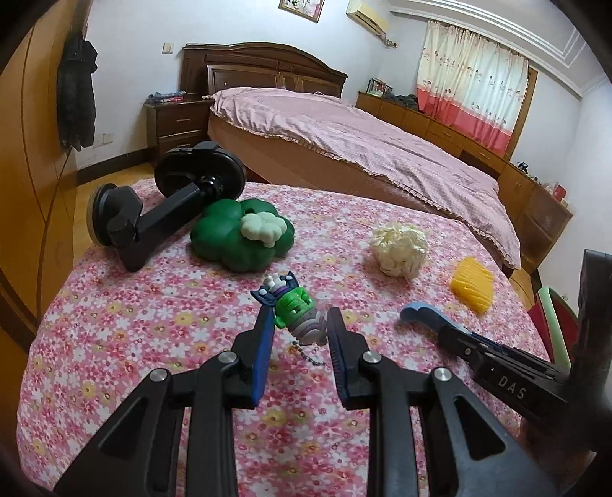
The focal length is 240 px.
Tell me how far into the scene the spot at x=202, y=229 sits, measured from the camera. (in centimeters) approximately 19 centimeters
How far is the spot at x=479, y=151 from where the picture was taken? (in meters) approximately 2.10 meters
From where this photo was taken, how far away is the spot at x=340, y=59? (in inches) approximately 87 inches
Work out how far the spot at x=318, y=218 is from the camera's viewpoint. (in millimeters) approximately 276 millimeters
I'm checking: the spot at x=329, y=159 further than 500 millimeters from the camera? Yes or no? yes
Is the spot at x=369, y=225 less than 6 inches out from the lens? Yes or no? no
